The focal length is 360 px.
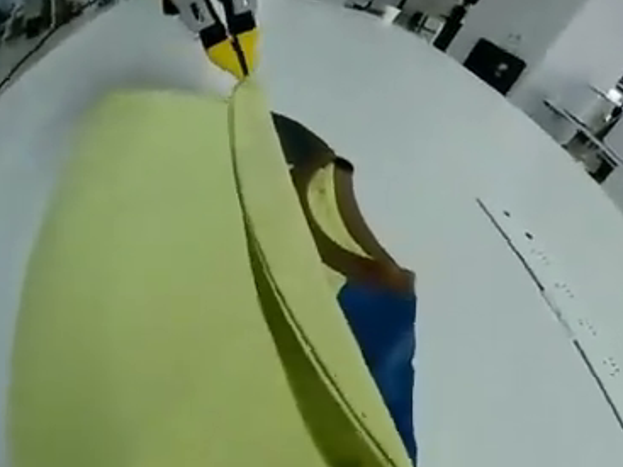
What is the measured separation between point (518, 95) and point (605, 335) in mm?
2477

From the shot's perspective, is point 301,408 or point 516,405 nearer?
point 301,408

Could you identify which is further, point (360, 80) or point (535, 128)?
point (535, 128)

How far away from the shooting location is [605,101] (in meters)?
1.65

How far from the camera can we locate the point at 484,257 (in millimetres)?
262

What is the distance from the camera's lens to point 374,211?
0.26 metres

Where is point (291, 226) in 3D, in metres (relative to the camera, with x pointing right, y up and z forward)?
(-0.012, 0.004, 0.210)

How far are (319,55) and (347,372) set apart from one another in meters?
0.55

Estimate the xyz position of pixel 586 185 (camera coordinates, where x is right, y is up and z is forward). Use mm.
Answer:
(563, 139, 601)

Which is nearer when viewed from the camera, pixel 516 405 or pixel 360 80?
pixel 516 405

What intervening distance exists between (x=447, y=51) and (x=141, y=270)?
321.8 centimetres

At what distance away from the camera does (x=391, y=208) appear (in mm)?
270

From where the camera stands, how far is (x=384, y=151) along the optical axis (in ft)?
1.12

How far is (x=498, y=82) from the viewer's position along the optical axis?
2108 millimetres

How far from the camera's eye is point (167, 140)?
249 millimetres

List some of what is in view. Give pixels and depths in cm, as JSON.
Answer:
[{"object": "garment", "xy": [134, 381], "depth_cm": 12.6}, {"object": "thin pale strip", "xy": [559, 313], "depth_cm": 23.9}]

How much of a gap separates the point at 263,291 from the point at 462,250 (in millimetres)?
163

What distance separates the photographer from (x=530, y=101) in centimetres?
217.1
